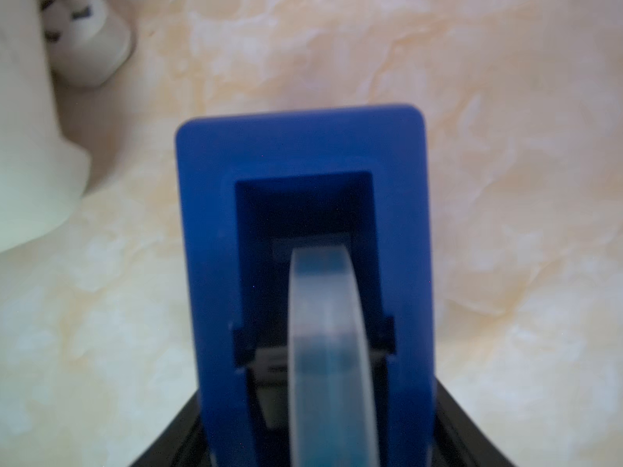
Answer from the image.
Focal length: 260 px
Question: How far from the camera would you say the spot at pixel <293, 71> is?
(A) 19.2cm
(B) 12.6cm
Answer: (B)

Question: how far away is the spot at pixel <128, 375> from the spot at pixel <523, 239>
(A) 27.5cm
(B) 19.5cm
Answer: (B)

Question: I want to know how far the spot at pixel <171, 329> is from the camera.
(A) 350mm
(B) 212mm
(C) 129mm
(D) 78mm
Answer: (C)

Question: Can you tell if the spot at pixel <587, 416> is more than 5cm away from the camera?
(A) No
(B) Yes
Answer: (B)

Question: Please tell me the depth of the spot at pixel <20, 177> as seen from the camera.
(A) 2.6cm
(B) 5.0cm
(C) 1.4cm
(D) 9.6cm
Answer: (D)

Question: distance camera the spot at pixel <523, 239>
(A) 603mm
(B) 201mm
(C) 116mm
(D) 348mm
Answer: (C)

